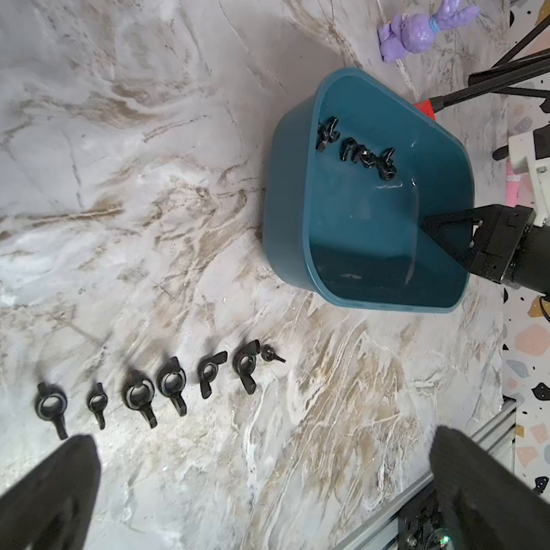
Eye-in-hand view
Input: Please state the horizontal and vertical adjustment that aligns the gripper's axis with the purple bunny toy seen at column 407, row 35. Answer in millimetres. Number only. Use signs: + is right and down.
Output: [145, -114]
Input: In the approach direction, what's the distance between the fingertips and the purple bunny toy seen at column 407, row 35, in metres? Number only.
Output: 0.346
